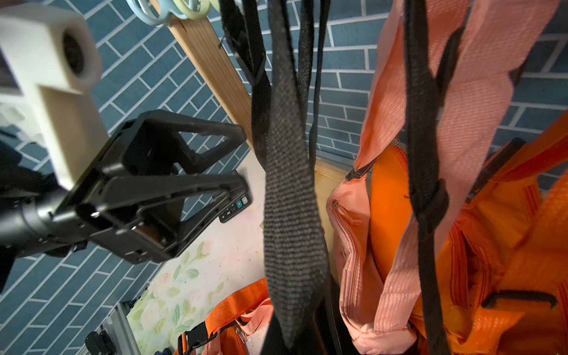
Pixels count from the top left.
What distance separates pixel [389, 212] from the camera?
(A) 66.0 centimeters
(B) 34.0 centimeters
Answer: B
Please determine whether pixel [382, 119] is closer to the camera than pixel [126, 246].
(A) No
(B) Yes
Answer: A
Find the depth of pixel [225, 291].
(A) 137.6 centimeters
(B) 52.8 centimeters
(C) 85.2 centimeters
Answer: B
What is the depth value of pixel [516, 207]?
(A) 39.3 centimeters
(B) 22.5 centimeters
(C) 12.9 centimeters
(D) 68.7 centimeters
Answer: B
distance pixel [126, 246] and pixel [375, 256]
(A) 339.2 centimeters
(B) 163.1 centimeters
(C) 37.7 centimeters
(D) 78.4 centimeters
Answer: C
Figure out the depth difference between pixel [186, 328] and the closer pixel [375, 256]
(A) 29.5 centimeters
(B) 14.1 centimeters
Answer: B
